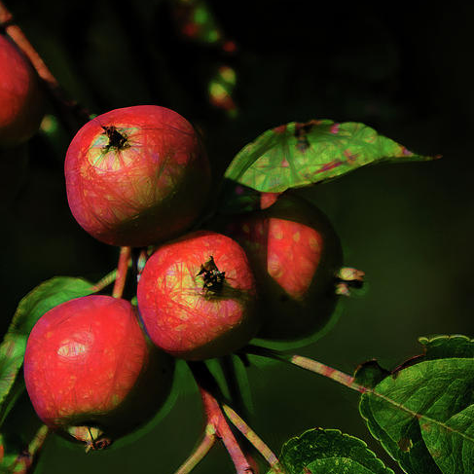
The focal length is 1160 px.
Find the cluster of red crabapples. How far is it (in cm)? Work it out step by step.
Location: (173, 280)
Edges: (56, 426), (281, 196)
Size in the image = √((281 - 56)² + (426 - 196)²) = 322 px
True size ≈ 6.7 cm
Distance from the camera = focal length × true size / size in the image = 1160 × 6.7 / 322 = 24.1 cm
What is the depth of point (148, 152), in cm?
23.4
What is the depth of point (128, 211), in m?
0.236
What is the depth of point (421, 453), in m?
0.247
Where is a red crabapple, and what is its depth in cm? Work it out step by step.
Location: (94, 370)
Edges: (50, 309), (137, 424)
Size in the image = √((137 - 50)² + (424 - 309)²) = 144 px
True size ≈ 3.0 cm
Distance from the camera = focal length × true size / size in the image = 1160 × 3.0 / 144 = 24.2 cm
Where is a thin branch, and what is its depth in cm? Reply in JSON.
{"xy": [230, 446], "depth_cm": 25.3}
